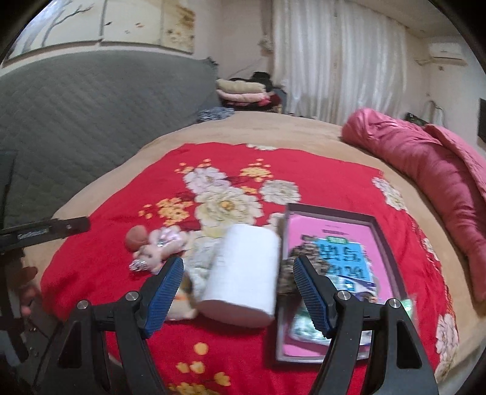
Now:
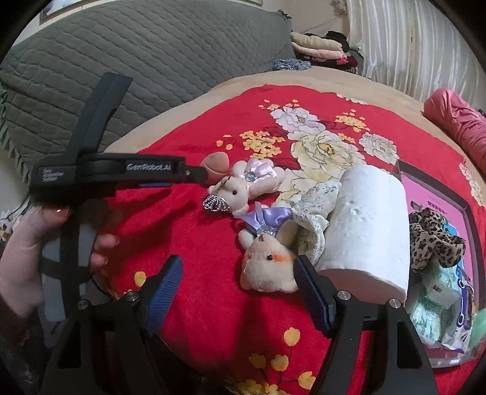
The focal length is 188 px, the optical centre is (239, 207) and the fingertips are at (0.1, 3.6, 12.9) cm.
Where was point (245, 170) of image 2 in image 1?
[157, 237]
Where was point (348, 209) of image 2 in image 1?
[216, 261]
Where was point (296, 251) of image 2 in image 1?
[191, 292]
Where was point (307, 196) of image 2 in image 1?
[192, 255]
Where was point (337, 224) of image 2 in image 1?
[209, 272]
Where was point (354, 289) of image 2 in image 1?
[222, 314]
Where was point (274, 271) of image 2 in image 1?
[176, 306]
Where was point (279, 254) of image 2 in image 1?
[178, 295]
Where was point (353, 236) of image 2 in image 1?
[216, 279]
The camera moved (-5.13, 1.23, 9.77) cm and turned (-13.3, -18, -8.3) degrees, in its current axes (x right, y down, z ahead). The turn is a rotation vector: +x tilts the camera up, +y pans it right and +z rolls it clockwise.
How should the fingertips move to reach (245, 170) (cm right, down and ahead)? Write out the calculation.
In image 1: (157, 237)
Lens distortion: too large to triangulate
Depth by eye ≈ 24.8 cm
Right of the camera ≈ 0.7 cm
Down from the camera ≈ -5.1 cm
From the fingertips = (right, down, depth) - fingertips = (0.7, -5.1, 24.8) - (0.1, 3.6, 12.9) = (0.6, -8.7, 11.9) cm
Is that point where the fingertips would close? no
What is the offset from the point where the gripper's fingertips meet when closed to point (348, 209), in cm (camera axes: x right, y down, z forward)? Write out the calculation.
In image 1: (216, 261)
Lens distortion: too large to triangulate
Depth by eye ≈ 13.6 cm
Right of the camera ≈ 8.9 cm
Down from the camera ≈ 0.2 cm
From the fingertips = (right, down, depth) - fingertips = (8.9, 0.2, 13.6) - (0.1, 3.6, 12.9) = (8.8, -3.4, 0.7) cm
Is that point where the fingertips would close? no
